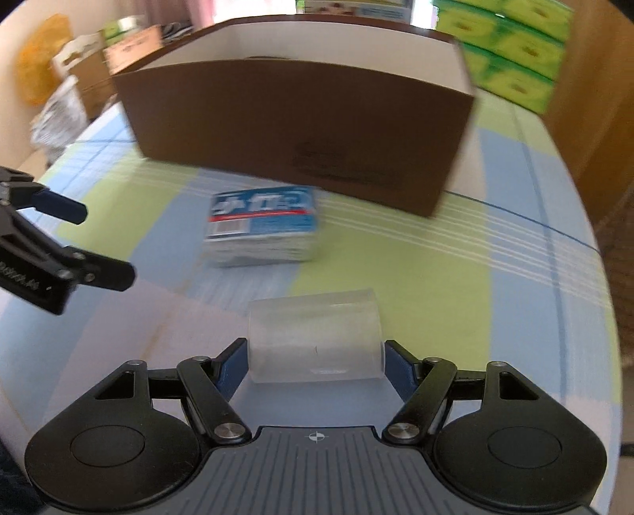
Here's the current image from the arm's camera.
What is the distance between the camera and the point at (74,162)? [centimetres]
31.1 cm
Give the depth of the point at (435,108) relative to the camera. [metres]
0.156 m
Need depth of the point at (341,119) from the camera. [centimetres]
18.7 cm
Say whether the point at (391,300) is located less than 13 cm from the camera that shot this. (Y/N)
N
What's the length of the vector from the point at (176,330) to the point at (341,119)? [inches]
7.3 in
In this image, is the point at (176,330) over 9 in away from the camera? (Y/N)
N
